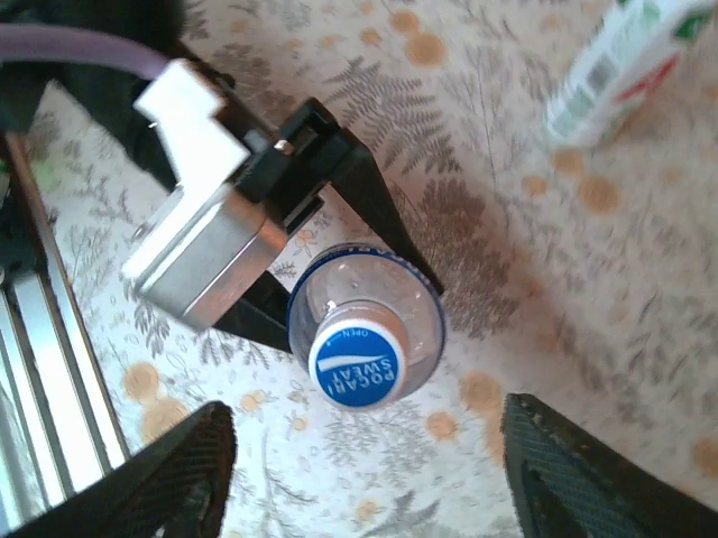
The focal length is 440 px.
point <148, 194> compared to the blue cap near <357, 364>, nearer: the blue cap near <357, 364>
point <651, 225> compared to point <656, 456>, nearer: point <656, 456>
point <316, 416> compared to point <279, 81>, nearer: point <316, 416>
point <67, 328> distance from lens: 35.2 centimetres
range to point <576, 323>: 34.8 centimetres
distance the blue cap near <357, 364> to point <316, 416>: 22.3 centimetres
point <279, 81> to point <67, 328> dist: 29.0 centimetres
